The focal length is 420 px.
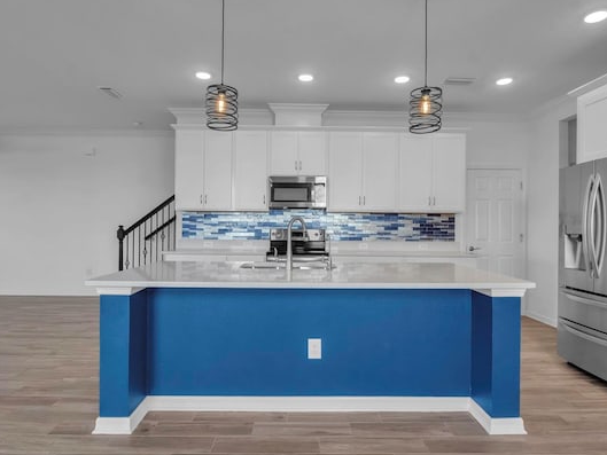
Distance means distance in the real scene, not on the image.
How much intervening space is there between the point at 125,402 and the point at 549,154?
560 cm

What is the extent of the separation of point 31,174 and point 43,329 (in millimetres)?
3382

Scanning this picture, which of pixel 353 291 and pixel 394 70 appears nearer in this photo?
pixel 353 291

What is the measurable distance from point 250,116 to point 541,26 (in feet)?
11.6

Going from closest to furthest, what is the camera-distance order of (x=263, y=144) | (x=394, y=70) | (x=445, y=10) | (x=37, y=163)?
(x=445, y=10), (x=394, y=70), (x=263, y=144), (x=37, y=163)

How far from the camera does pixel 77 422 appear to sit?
2612 mm

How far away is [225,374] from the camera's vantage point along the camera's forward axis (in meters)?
2.78

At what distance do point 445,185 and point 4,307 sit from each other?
21.1 ft

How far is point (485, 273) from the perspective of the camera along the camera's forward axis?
9.98 ft

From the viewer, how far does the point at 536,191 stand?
5.80 meters

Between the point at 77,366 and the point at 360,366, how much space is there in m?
2.52

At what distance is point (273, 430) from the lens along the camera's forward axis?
2514 mm

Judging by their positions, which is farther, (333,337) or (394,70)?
(394,70)

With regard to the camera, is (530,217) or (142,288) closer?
(142,288)

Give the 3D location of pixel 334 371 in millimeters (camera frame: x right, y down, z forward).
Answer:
(203, 951, 2784)

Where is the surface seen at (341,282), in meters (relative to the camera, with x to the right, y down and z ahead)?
(0.22, 0.32, 2.47)

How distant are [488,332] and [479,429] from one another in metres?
0.58

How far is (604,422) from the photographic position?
269 cm

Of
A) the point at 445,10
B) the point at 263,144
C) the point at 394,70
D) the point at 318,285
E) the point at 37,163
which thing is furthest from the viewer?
the point at 37,163

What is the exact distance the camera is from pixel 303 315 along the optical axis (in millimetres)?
2787

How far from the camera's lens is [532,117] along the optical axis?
590 cm

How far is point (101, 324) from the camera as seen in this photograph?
2.49m

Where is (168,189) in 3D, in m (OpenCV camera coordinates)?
(-2.23, -0.62, 6.97)
